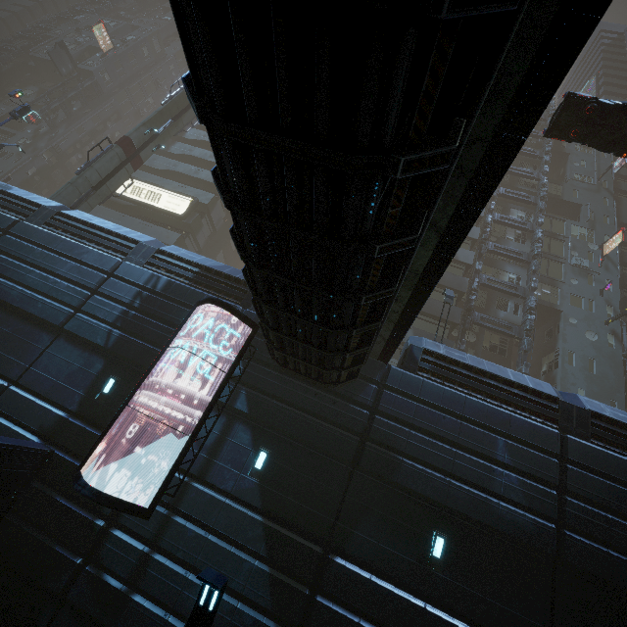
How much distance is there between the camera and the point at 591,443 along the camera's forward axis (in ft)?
35.2

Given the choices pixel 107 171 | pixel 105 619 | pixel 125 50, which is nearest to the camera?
pixel 105 619

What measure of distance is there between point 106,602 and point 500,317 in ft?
96.1

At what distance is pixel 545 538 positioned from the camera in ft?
29.2

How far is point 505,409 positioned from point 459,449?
2383mm

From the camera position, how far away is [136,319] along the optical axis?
12211 millimetres

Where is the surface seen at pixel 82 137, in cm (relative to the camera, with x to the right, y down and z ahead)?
(-3280, -2500, 4456)

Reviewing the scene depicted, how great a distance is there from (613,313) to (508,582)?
94.2 ft

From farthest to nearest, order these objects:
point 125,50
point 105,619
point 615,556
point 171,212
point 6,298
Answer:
point 125,50
point 171,212
point 6,298
point 615,556
point 105,619

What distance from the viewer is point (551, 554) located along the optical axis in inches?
344

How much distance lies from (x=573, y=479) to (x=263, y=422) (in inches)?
387

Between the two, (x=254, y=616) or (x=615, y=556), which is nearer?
(x=254, y=616)

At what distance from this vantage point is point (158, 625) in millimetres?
7957

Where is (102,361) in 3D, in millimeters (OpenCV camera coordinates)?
(-7813, 1758, 11602)

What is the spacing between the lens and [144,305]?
1253cm

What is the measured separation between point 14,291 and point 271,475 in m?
12.8

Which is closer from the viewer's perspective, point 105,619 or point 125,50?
point 105,619

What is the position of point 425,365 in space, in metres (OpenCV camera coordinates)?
(4.25, 1.98, 11.87)

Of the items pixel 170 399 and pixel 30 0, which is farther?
pixel 30 0

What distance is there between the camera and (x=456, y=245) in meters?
6.15

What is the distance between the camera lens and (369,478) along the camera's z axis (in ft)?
32.1

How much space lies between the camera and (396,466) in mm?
9773

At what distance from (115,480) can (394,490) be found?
8598 millimetres
